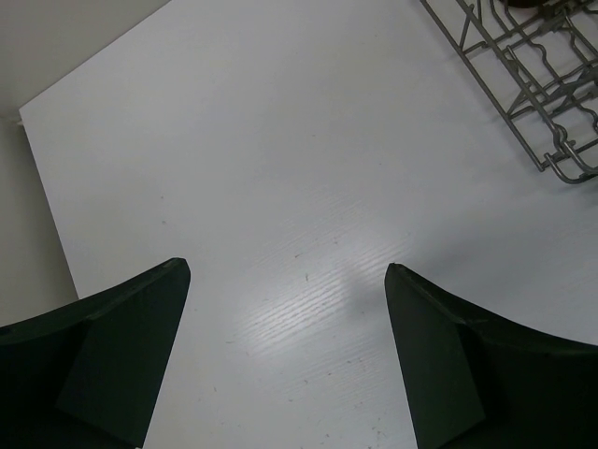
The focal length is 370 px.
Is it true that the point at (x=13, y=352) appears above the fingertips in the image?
no

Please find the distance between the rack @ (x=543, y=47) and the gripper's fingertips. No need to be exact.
391 millimetres

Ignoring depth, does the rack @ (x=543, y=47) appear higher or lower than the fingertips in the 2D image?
higher

